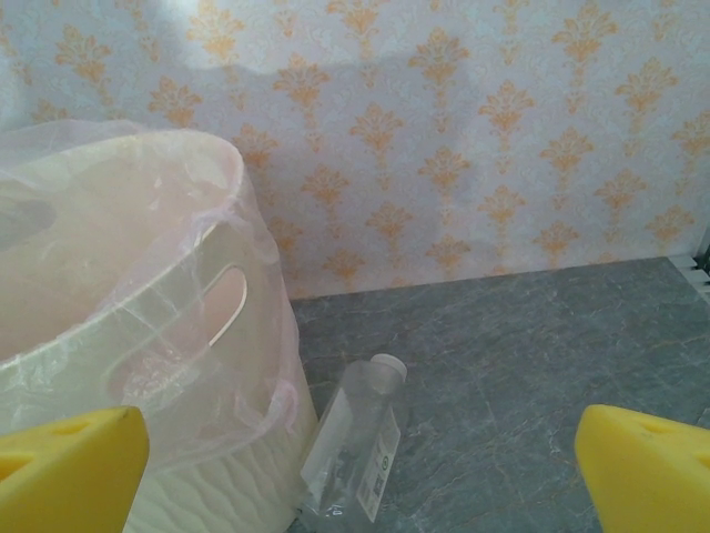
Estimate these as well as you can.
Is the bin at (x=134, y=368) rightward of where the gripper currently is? nope
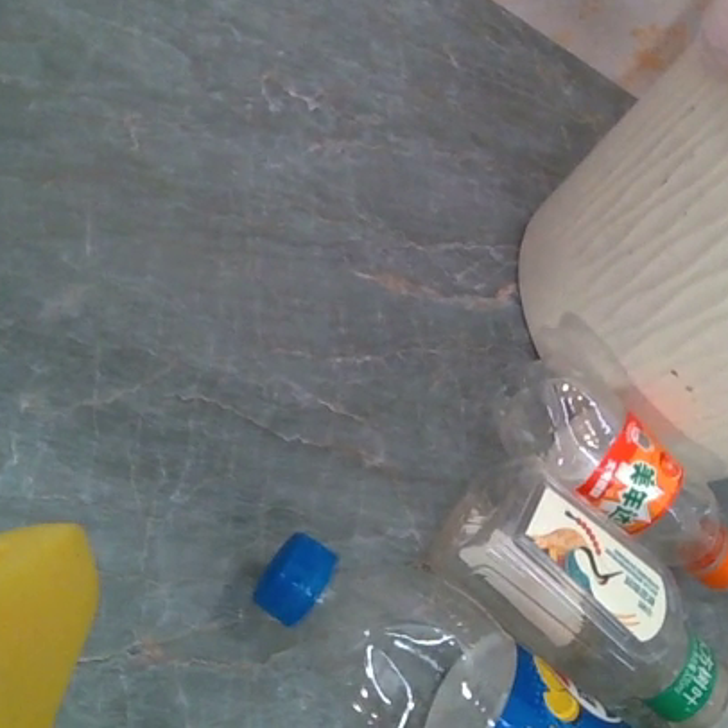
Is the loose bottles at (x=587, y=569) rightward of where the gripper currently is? yep
